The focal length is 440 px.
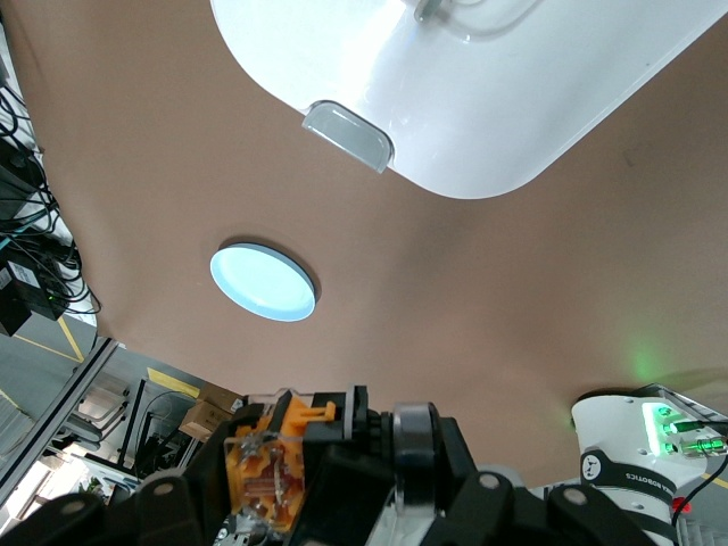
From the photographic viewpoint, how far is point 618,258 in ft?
1.68

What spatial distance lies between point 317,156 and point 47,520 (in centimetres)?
46.9

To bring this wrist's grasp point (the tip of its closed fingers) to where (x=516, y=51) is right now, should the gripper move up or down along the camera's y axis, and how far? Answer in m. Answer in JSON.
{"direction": "up", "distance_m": 0.180}

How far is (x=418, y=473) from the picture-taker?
0.423 ft

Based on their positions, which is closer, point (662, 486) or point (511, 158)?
point (511, 158)

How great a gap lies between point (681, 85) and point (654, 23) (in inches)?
7.80

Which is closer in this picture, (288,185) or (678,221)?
(678,221)

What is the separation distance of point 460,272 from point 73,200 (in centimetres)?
65.0

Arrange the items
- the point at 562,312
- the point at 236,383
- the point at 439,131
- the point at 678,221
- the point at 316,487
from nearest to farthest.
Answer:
the point at 316,487, the point at 439,131, the point at 678,221, the point at 562,312, the point at 236,383

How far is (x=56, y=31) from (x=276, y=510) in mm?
599

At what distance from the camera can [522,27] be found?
22.6 centimetres

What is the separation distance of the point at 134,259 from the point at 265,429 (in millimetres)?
808

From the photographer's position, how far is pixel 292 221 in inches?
24.51

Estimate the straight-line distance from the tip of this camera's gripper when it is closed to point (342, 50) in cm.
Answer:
21.5

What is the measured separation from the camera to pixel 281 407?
142mm

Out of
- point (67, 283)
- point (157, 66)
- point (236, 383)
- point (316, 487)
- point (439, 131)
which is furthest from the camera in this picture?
point (236, 383)

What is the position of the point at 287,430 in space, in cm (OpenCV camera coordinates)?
(-2.4, 4.7, 13.2)

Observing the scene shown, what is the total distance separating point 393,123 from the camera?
0.29 m

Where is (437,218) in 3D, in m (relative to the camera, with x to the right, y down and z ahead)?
(0.087, -0.069, 0.544)

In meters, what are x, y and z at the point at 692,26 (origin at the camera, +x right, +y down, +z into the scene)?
(0.156, -0.119, 0.209)

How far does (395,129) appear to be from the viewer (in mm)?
289

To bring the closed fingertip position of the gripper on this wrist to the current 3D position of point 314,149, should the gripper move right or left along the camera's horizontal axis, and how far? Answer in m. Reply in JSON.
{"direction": "left", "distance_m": 0.050}

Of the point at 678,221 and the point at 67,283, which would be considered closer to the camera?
the point at 678,221

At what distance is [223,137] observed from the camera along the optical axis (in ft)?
1.78

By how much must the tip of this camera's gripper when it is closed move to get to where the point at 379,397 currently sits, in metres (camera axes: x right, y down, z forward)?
(0.039, 0.214, 0.819)

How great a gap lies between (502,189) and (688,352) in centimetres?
48.6

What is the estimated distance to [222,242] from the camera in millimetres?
708
